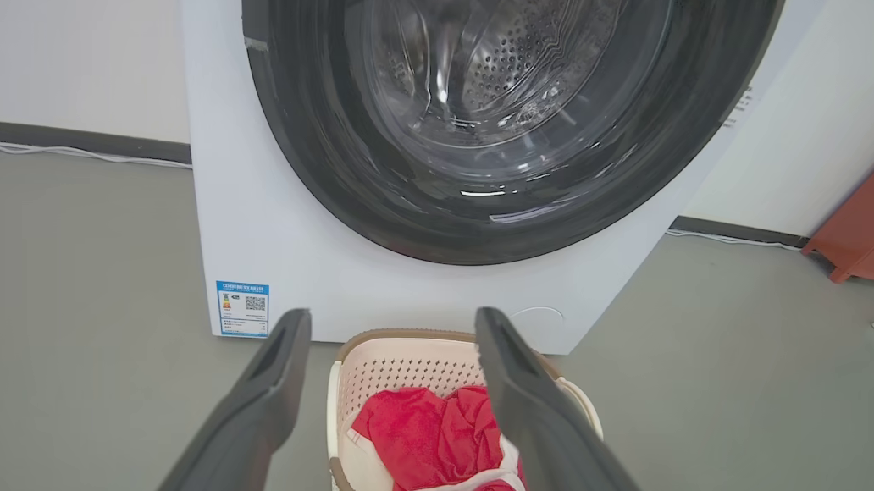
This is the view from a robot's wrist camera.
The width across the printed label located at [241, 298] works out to 7.1 centimetres.
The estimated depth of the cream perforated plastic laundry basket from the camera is 58.1 centimetres.
